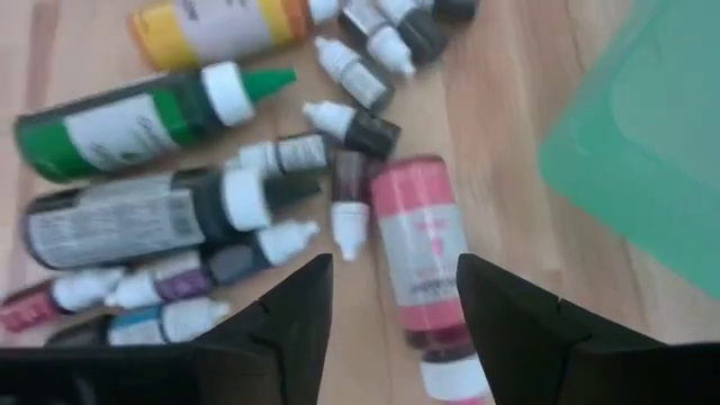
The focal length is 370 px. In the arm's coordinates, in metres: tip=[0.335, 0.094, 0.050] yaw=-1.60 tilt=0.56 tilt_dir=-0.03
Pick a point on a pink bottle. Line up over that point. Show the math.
Pink bottle: at (419, 253)
Going straight down, the gripper lands at: (386, 269)
Error right in the image ≈ 0.012 m
Error up in the image ≈ 0.006 m
Image right, in the arm's axes = (cos(yaw), sin(yaw)) = (cos(-1.60), sin(-1.60)) = (-0.029, -1.000)
Image up, in the arm's axes = (-sin(yaw), cos(yaw)) = (1.000, -0.029)
Move = error right × image right + error up × image up = 0.012 × (-0.029, -1.000) + 0.006 × (1.000, -0.029) = (0.006, -0.012) m
Goal = tip + move = (0.335, 0.094) + (0.006, -0.012) = (0.341, 0.082) m
Length of the move = √(0.006² + (-0.012)²) = 0.013 m
Already lined up (within 0.02 m)? 0.013 < 0.02, so yes
